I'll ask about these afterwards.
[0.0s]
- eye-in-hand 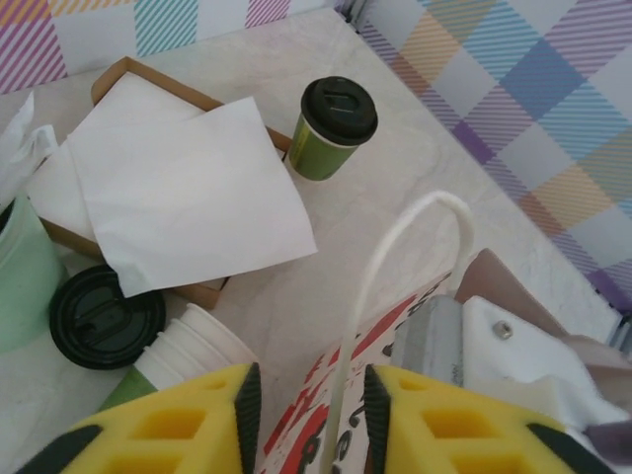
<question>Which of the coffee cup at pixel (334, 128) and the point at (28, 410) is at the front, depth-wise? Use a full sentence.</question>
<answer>Looking at the coffee cup at pixel (334, 128) and the point at (28, 410), what sits nearer the lens is the point at (28, 410).</answer>
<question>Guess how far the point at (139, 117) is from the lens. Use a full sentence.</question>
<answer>From where the picture was taken, the point at (139, 117) is about 41.8 cm away.</answer>
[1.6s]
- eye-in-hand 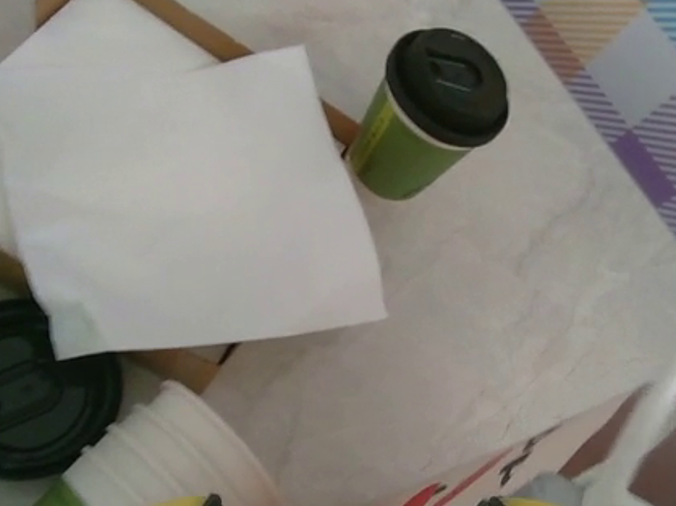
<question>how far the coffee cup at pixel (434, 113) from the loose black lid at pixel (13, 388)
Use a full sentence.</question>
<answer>The segment joining the coffee cup at pixel (434, 113) and the loose black lid at pixel (13, 388) has a length of 28.2 cm.</answer>
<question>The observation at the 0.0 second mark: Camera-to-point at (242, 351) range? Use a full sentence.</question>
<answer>The camera is separated from the point at (242, 351) by 30.5 cm.</answer>
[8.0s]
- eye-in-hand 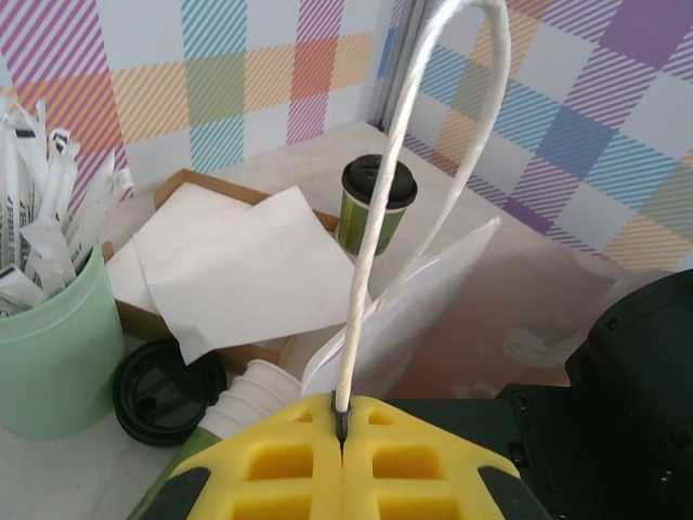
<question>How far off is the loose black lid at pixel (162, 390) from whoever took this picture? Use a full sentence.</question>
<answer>The z-distance from the camera to the loose black lid at pixel (162, 390) is 36.4 cm.</answer>
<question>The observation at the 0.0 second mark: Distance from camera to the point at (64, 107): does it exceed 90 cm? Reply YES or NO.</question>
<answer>NO</answer>
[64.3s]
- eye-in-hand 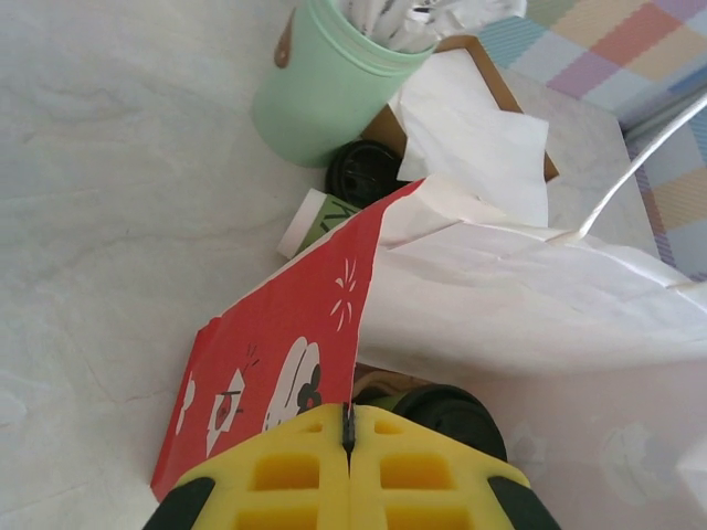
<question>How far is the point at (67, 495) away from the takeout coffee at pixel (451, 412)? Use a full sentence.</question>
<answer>Between the point at (67, 495) and the takeout coffee at pixel (451, 412), the distance is 23.9 cm.</answer>
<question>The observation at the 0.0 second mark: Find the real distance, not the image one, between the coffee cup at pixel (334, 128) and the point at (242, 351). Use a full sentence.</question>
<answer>The point at (242, 351) lies at a distance from the coffee cup at pixel (334, 128) of about 23.8 cm.</answer>
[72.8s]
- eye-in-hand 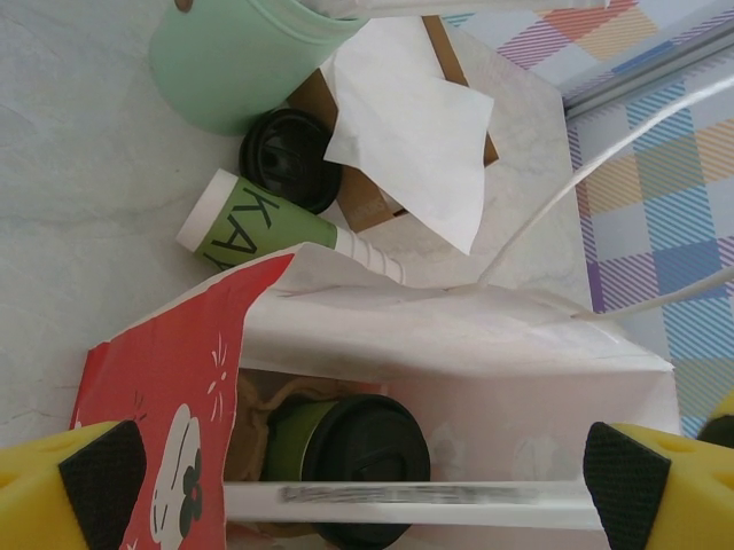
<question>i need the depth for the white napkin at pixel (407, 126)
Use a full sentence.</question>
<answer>From the lens, the white napkin at pixel (407, 126) is about 45.7 cm away.</answer>
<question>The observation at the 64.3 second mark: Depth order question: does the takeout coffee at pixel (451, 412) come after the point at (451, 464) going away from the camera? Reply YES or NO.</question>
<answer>YES</answer>
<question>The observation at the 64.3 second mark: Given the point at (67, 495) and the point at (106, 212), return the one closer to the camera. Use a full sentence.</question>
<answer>Looking at the point at (67, 495) and the point at (106, 212), what sits nearer the lens is the point at (67, 495).</answer>
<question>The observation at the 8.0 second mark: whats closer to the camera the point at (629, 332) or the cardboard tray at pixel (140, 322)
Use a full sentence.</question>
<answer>The point at (629, 332) and the cardboard tray at pixel (140, 322) differ in depth, and the closer of them is the point at (629, 332).</answer>
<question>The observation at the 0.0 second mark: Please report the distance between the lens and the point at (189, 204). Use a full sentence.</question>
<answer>From the lens, the point at (189, 204) is about 38.6 cm away.</answer>
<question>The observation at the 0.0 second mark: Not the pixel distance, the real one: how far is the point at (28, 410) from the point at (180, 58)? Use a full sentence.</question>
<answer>Measured in 3D, the distance from the point at (28, 410) to the point at (180, 58) is 43.8 cm.</answer>
